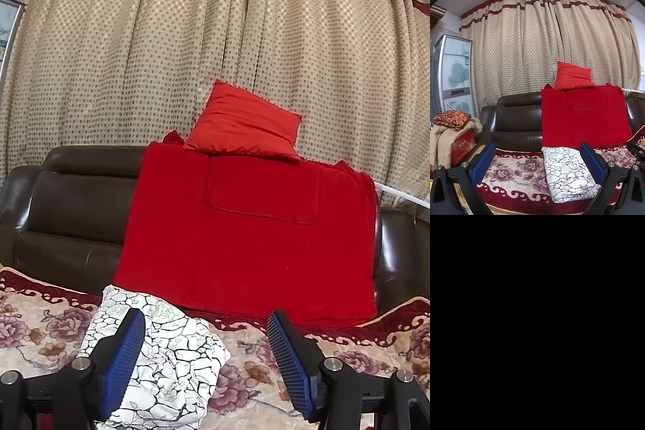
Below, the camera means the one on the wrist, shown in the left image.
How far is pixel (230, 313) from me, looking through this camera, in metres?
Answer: 0.739 m
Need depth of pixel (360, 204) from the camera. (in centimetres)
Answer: 87.1 cm
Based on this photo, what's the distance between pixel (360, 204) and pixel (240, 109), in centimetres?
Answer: 59.8 cm
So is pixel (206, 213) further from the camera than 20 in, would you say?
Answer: Yes
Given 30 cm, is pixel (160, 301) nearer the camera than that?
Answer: No
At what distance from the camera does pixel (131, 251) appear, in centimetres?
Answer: 78.3 cm
